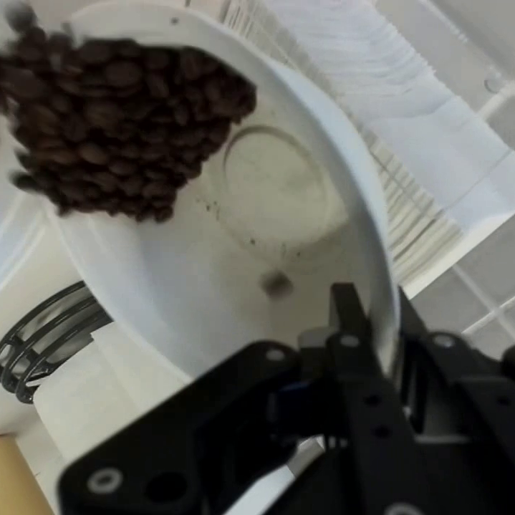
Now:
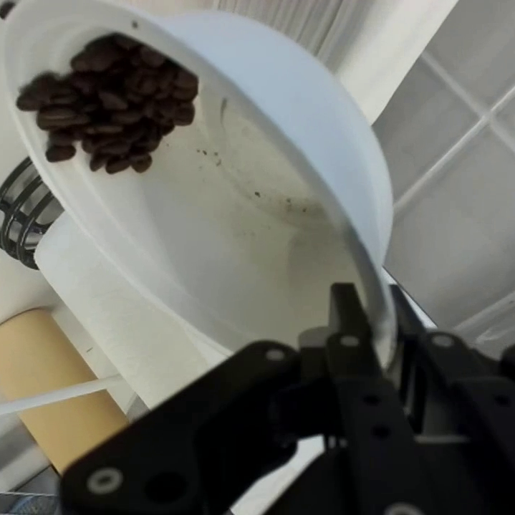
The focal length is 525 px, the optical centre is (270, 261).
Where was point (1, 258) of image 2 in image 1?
out of view
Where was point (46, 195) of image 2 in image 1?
[62, 333]
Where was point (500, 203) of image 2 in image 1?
hidden
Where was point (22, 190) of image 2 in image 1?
[37, 329]
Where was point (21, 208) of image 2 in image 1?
[33, 346]
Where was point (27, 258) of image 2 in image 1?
[25, 394]
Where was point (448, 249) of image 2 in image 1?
hidden
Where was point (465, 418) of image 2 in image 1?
on the gripper
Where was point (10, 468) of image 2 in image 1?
out of view
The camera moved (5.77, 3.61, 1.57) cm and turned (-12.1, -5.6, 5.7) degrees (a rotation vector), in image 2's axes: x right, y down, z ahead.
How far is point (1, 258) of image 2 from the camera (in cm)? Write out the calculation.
In image 1: out of view, so can't triangulate
Estimated depth: about 51.3 cm
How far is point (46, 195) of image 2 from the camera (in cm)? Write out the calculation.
In image 1: (62, 333)
Lens distortion: small
With the camera's turn undone = (62, 333) rotated by (12.1, 5.6, -5.7) degrees = (123, 238)
Shift in x = 123 - 46 = 77 px
Pixels from centre = 123 - 270 = -147 px
Depth = (focal length * move right - pixels from centre * move ahead) / shift = (525 * 5.77 - (-147) * 1.57) / 77 = (3029.25 - (-230.79)) / 77 = 3260.04 / 77 = 42.3 cm
